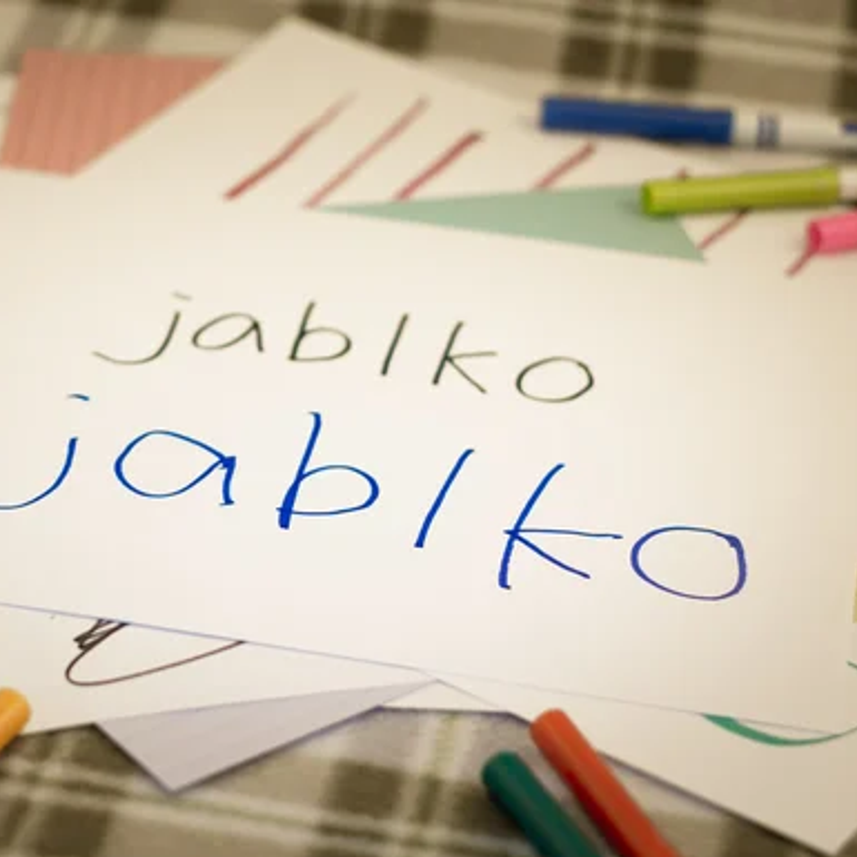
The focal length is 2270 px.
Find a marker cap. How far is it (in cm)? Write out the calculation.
Pixel: (637, 121)
Edges: (542, 112), (731, 127)
Size in pixels = sqrt((731 - 542)**2 + (127 - 112)**2) = 190 px
True size ~ 5.6 cm
Depth = focal length * true size / size in pixels = 2270 * 5.6 / 190 = 66.9 cm
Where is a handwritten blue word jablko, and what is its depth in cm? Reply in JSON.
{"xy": [372, 488], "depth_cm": 56.6}
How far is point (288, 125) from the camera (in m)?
0.676
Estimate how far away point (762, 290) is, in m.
0.620
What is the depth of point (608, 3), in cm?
71.5
